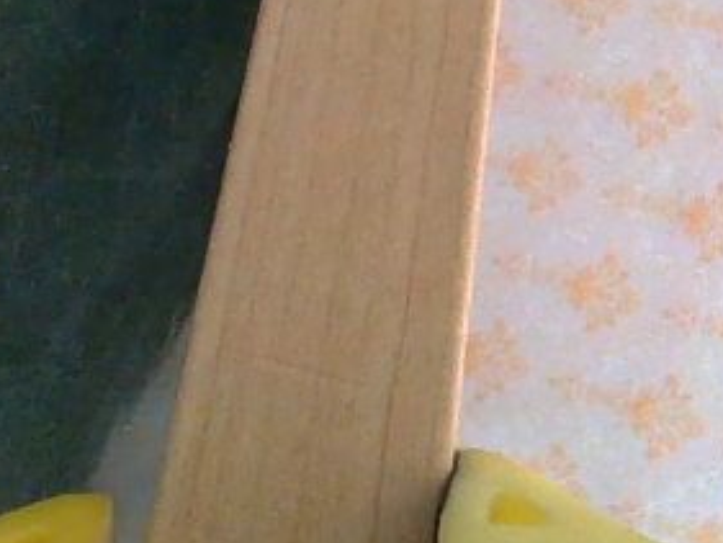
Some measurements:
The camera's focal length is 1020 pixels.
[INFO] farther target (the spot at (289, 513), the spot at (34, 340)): The spot at (34, 340).
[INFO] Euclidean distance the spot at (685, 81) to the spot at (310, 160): 710 mm.
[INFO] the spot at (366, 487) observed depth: 89 mm.
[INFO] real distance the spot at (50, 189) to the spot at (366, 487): 118 mm.
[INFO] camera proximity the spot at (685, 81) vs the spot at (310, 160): The spot at (310, 160).
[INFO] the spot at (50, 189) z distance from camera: 186 mm.
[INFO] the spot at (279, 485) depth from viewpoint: 89 mm.
